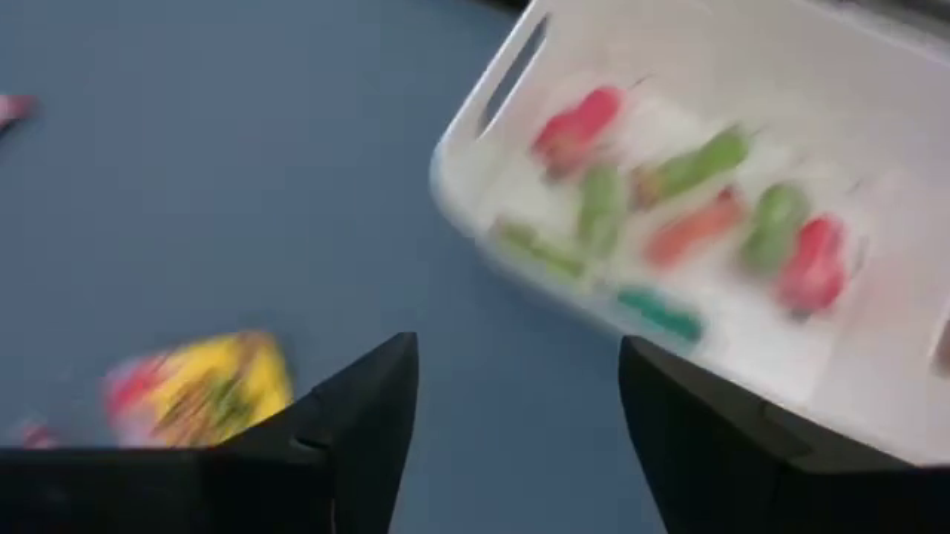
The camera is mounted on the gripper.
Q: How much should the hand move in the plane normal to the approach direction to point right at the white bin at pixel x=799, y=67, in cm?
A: Go 11.8 cm to the right and 6.4 cm up.
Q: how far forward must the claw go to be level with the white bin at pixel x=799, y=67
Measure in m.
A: 0.112 m more.
